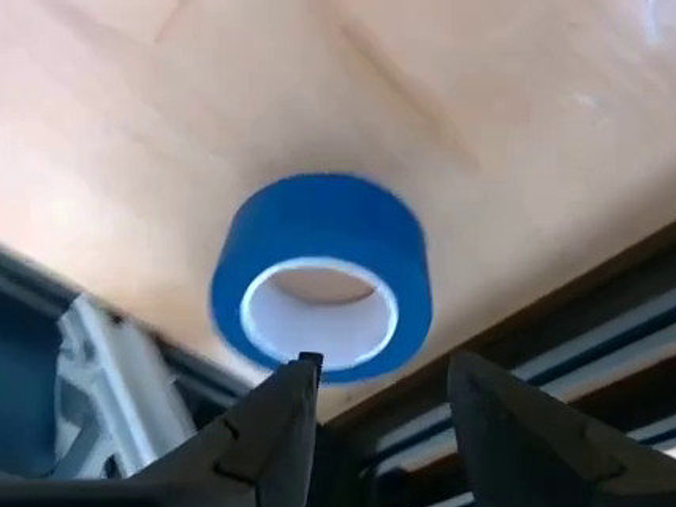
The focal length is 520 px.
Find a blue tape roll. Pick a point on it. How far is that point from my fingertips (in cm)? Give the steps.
Where the fingertips would meet: at (381, 375), depth ≈ 10.9 cm
Blue tape roll: at (323, 221), depth ≈ 13.4 cm
Forward = object depth - fingertip depth = 13.4 - 10.9 = 2.5 cm
Right of the fingertips ≈ -1.2 cm
Down from the fingertips ≈ -3.6 cm
Straight-line distance = sqrt(forward^2 + right^2 + down^2) = sqrt(2.5^2 + (-1.2)^2 + (-3.6)^2) = 4.5 cm
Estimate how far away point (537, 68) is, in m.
0.121
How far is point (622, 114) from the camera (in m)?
0.126
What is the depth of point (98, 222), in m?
0.168
